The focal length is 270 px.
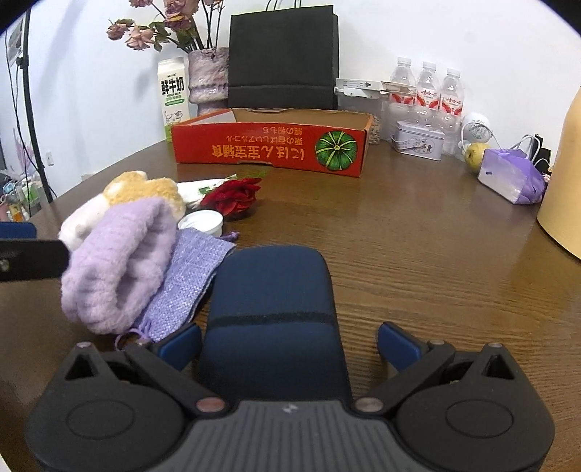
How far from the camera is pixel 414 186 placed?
350 mm

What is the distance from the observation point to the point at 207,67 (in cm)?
50.7

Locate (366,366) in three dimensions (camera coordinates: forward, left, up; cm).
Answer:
(14.0, -4.2, -5.9)

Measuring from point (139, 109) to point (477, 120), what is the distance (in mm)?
1044

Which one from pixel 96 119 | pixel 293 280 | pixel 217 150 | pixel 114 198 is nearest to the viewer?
pixel 293 280

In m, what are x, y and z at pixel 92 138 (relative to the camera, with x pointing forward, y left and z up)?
(0.864, 0.886, 0.551)

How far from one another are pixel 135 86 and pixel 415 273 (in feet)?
3.391

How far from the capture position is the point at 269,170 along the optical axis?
0.385 metres

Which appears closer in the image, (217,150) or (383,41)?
(217,150)

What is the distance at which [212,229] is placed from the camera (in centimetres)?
22.3

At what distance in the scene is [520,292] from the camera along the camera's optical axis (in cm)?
18.1

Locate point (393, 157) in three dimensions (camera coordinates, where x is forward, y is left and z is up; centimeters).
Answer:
(46.7, -19.6, 20.1)

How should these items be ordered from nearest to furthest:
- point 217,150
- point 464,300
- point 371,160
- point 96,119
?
point 464,300 < point 217,150 < point 371,160 < point 96,119

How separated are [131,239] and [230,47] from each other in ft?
1.962

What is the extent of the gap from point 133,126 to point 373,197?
0.943 meters

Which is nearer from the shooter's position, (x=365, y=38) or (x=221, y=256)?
(x=221, y=256)

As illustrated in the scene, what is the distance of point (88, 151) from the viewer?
0.913m

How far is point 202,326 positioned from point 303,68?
1.844 feet

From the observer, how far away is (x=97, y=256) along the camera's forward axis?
134 millimetres

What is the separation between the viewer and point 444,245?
23.6 cm

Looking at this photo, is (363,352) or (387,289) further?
(387,289)

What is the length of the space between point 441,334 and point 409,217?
15.9 cm

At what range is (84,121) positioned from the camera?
0.815 metres
